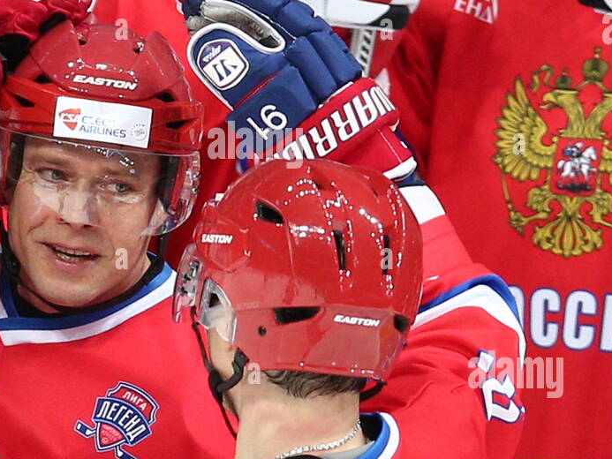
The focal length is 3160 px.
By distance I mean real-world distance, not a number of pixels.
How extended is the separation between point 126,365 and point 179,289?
56 centimetres

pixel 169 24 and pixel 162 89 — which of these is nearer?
pixel 162 89

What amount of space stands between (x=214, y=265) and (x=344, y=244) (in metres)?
0.21

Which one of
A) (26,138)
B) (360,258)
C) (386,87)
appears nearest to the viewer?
(360,258)

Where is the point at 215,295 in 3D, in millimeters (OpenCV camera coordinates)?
(-126, 91, 4379)

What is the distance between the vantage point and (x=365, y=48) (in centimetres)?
614

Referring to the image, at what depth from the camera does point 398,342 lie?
171 inches

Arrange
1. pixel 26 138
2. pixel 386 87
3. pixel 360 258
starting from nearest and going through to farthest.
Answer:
1. pixel 360 258
2. pixel 26 138
3. pixel 386 87

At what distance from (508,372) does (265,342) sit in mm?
922

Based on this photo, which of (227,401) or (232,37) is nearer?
(227,401)

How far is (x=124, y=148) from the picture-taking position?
4952mm

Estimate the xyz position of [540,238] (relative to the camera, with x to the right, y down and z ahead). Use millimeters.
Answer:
(466, 18, 6302)

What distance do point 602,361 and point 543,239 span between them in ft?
0.89

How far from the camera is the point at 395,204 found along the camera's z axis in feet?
14.6

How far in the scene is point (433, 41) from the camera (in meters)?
6.58

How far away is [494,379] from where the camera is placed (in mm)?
4911

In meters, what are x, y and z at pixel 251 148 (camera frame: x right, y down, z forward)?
(-0.09, -0.14, 5.35)

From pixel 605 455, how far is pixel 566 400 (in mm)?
135

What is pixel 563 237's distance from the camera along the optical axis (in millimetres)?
6283

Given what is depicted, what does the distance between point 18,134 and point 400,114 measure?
1696mm

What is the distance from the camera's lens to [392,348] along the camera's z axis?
4298mm

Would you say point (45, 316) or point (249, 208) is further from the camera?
point (45, 316)

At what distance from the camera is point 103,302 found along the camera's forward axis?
16.9 feet
